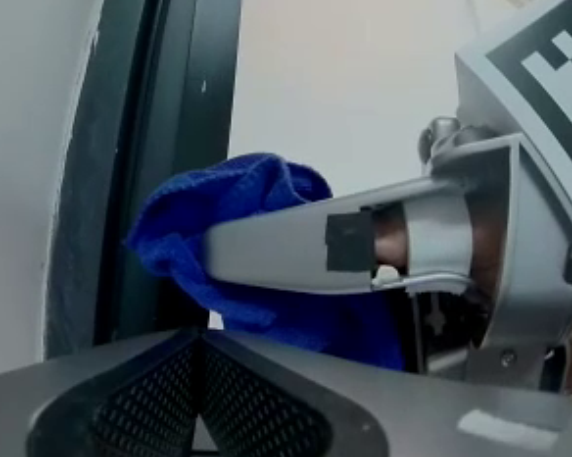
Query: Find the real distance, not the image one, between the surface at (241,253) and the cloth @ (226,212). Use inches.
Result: 0.9
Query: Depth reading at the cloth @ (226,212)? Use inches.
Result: 5.0
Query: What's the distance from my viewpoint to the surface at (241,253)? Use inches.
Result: 4.5
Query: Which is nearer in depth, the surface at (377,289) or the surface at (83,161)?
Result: surface at (377,289)
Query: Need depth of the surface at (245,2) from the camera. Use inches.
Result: 10.2
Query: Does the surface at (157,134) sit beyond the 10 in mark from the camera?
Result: No.
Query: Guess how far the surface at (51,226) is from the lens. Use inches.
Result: 5.1
